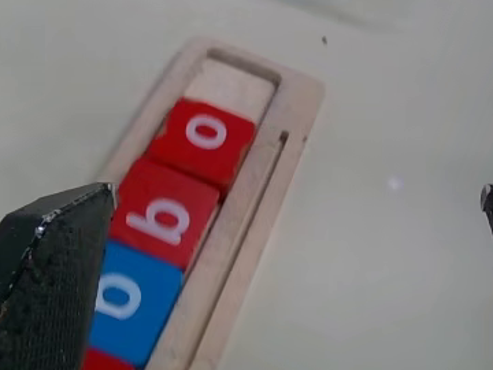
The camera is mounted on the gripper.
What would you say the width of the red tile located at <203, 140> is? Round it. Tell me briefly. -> I'd put it at 3 centimeters.
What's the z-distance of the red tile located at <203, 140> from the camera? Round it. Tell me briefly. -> It's roughly 20 centimeters from the lens.
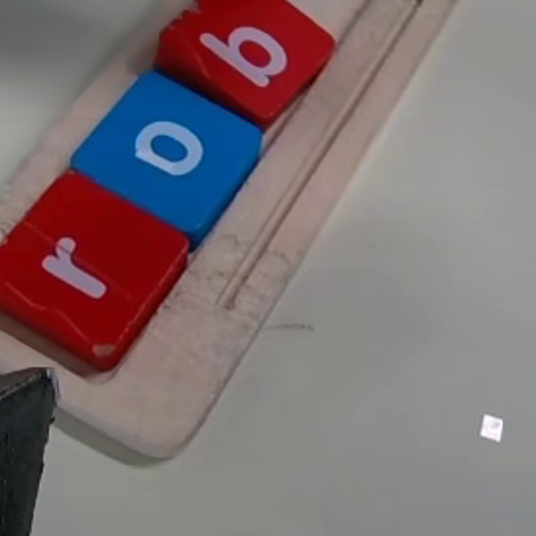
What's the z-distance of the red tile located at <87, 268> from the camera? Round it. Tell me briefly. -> It's roughly 15 centimeters from the lens.
